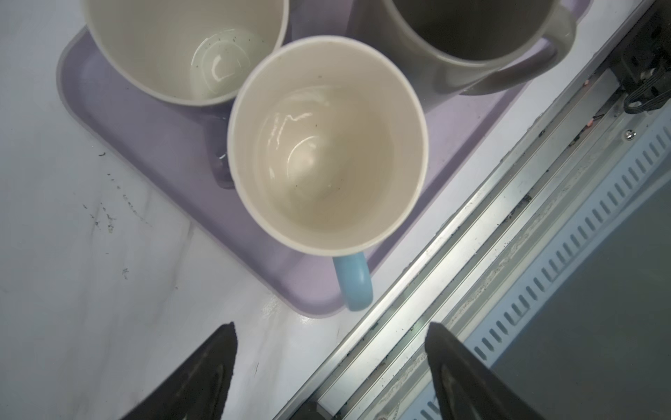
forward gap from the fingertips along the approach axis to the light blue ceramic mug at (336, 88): 2.6 in
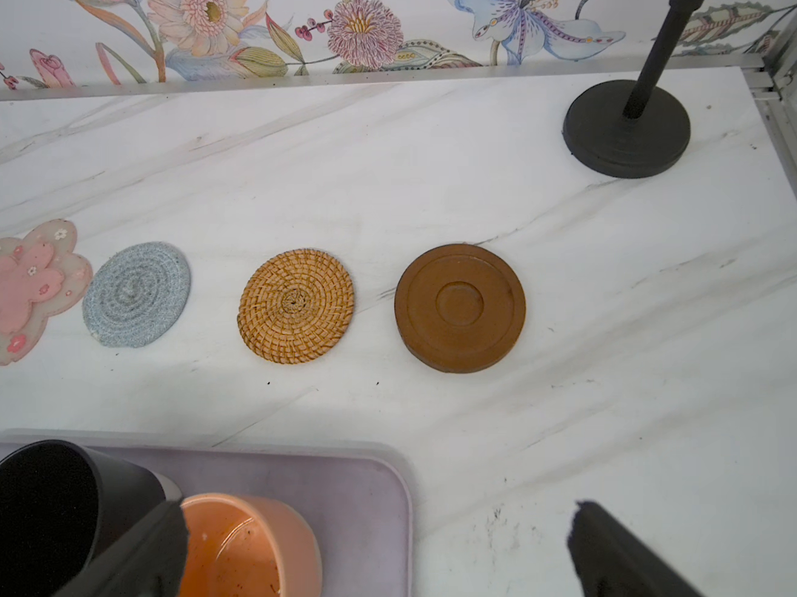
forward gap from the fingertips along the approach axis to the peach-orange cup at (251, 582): 4.1 in
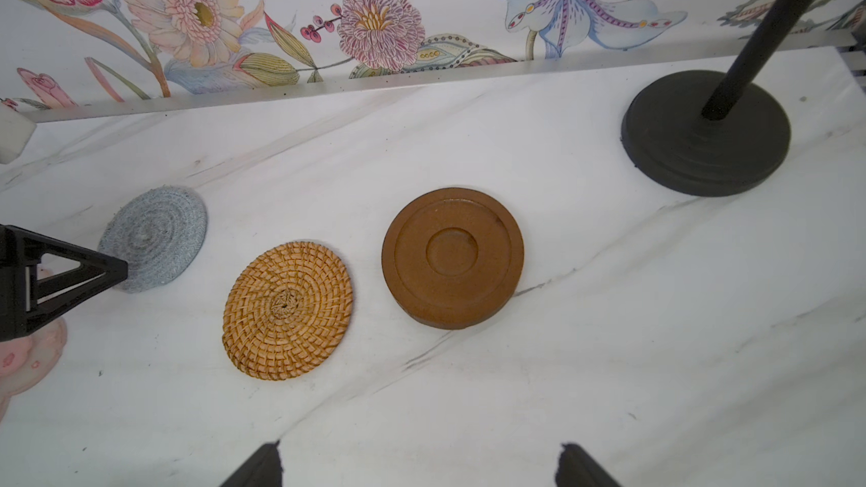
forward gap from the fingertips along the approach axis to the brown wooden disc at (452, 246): 7.4 in
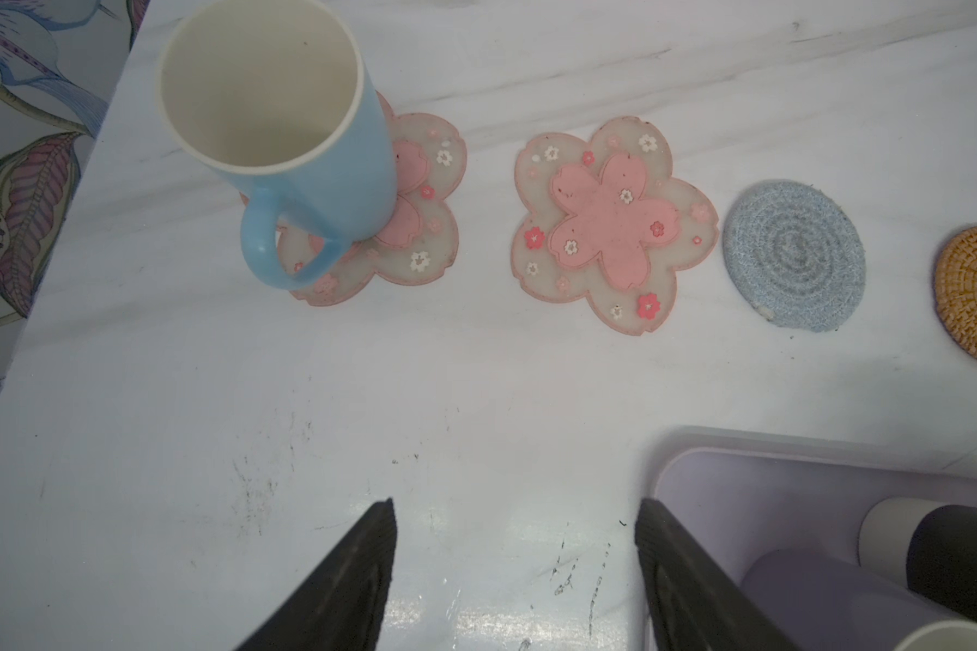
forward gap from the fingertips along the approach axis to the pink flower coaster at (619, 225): 7.9 in
